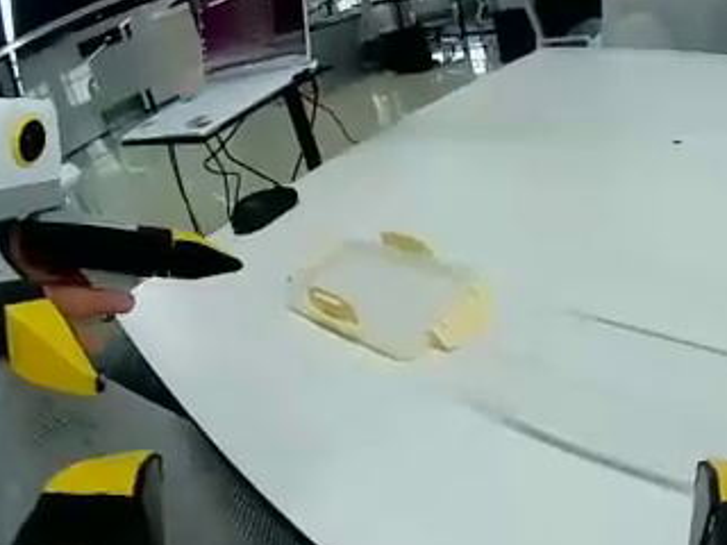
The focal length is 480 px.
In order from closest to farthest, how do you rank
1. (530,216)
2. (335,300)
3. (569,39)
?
(335,300)
(530,216)
(569,39)

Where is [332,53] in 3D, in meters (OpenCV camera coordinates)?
(-0.376, -2.364, 4.810)

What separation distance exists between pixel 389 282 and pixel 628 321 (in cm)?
21.2

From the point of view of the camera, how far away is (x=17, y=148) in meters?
0.196

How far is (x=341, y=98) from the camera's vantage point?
4.456 meters

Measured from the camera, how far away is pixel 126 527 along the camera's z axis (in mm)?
74

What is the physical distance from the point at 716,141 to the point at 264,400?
0.606 m

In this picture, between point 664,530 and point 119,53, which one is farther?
point 119,53

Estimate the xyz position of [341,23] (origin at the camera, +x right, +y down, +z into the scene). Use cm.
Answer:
(-29.5, -273.8, 479.6)

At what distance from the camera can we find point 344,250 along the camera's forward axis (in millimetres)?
510

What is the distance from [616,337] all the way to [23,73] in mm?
6258

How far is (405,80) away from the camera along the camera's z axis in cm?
451.5

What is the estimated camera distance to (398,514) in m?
0.253

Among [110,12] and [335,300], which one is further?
[110,12]

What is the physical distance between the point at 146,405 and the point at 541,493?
30.1 centimetres

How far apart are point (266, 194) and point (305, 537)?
1.602 feet

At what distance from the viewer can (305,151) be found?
1007mm

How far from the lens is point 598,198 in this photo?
0.456 m

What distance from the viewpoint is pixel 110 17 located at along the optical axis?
15.182 feet

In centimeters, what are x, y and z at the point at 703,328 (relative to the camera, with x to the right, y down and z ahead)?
(24.0, 4.6, 27.9)

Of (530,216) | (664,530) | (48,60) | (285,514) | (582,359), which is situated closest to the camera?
(664,530)

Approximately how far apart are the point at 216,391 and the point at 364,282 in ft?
0.553

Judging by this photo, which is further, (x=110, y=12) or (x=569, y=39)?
(x=110, y=12)
